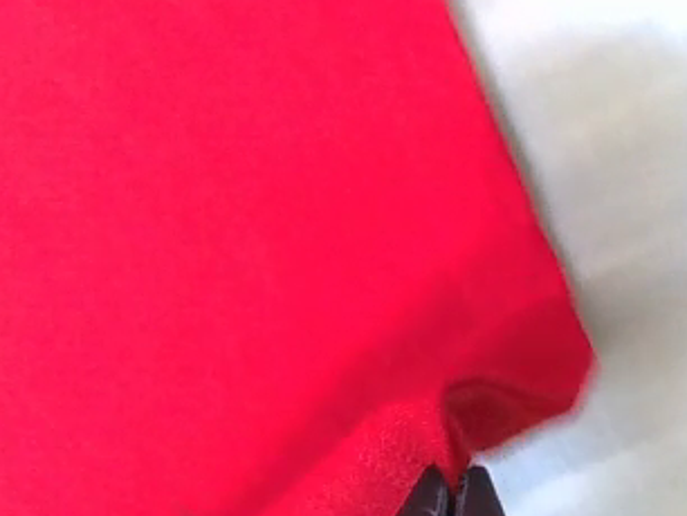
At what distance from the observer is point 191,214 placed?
0.679ft

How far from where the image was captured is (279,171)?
0.198 metres

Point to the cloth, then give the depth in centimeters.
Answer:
(104, 209), 21.3 centimeters

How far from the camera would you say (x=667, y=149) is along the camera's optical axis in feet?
0.565

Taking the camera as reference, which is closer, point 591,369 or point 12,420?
point 591,369

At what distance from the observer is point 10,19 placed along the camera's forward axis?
21.3 centimetres

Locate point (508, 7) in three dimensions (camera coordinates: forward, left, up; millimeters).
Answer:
(178, -33, 49)

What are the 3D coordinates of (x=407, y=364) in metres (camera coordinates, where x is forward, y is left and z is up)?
(0.195, -0.014, -0.024)

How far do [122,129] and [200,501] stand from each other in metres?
0.089

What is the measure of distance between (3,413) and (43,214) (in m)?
0.054

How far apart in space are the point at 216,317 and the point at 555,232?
0.080m

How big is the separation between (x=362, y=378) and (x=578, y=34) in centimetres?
8.6

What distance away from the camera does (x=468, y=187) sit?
186 mm

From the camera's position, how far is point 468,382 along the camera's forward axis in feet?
0.629

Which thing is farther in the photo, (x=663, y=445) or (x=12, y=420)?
(x=12, y=420)

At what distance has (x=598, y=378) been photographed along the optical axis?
7.28 inches

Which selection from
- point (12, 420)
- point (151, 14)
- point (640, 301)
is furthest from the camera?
point (12, 420)

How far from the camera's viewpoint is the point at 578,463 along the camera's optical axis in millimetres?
190
